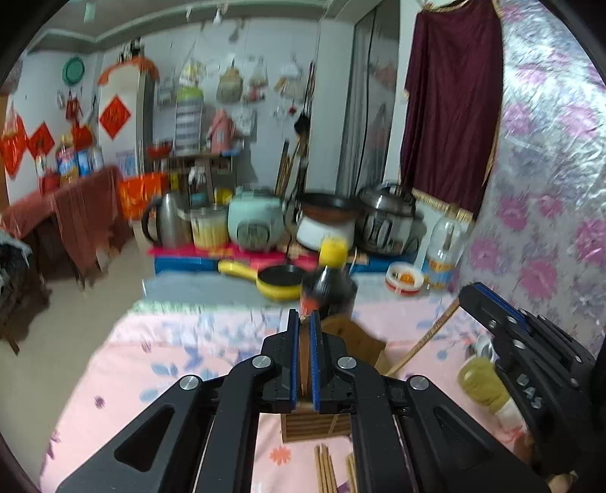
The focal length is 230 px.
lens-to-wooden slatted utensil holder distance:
0.251 m
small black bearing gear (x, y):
not in the image
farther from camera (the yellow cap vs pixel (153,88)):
pixel (153,88)
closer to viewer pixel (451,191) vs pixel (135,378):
pixel (135,378)
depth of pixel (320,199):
0.915 m
